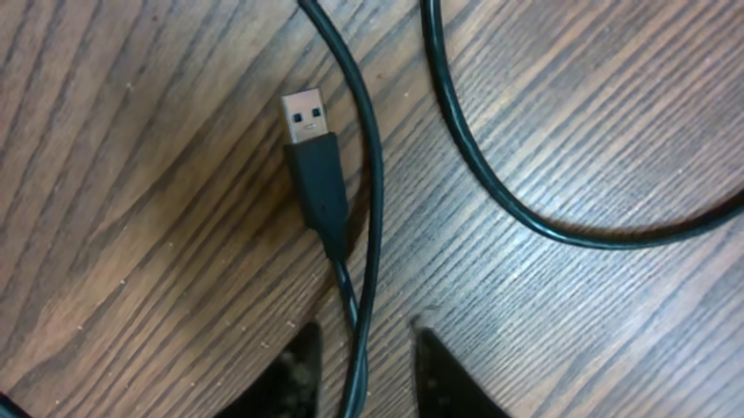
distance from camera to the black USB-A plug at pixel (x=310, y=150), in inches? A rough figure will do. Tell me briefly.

The distance between the lens and the black USB-A plug at pixel (x=310, y=150) is 4 inches.

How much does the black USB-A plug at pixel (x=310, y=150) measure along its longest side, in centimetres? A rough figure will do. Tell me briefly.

Physically, the black USB-A plug at pixel (x=310, y=150) is about 5 centimetres in length.

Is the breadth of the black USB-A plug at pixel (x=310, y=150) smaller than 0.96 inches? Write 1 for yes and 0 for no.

1

